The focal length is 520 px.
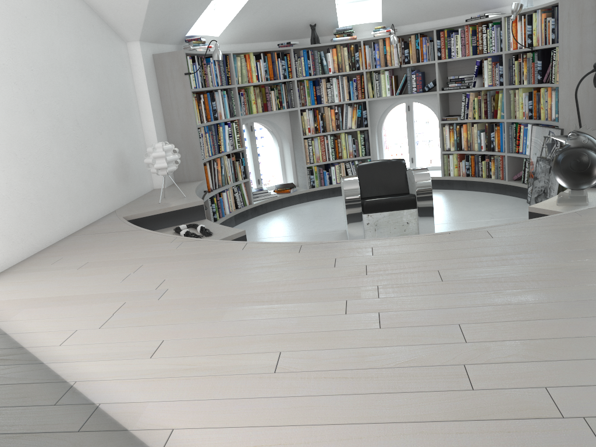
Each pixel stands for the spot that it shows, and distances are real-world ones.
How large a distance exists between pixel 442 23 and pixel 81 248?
5.31 m

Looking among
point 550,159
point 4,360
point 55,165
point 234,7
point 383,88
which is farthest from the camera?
point 383,88

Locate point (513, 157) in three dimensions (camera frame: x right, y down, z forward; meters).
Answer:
(2.54, -0.60, 6.08)

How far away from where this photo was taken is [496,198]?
6.07 m

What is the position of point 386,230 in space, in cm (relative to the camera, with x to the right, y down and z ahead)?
(84, 22, 490)

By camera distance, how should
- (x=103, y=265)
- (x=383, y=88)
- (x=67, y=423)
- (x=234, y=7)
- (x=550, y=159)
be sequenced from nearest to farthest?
(x=67, y=423), (x=103, y=265), (x=550, y=159), (x=234, y=7), (x=383, y=88)

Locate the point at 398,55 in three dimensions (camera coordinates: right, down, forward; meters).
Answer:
(1.27, -1.94, 6.54)

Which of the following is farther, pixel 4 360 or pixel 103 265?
pixel 103 265

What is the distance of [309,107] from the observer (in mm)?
6853

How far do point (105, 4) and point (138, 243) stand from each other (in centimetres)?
232

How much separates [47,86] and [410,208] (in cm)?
320

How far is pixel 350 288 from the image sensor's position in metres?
2.22

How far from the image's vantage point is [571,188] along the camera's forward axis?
11.9 ft

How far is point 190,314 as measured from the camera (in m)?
2.17

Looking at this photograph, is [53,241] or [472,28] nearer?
[53,241]

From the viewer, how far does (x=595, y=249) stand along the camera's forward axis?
233 cm

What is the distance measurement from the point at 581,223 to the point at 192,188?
3.56 m

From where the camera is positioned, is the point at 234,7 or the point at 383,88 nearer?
the point at 234,7

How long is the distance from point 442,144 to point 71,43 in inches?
178

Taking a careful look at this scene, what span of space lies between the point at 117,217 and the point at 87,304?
75.8 inches

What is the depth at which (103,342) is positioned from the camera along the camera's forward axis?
2.00m

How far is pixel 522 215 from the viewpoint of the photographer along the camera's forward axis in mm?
5305

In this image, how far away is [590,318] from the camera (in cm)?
174
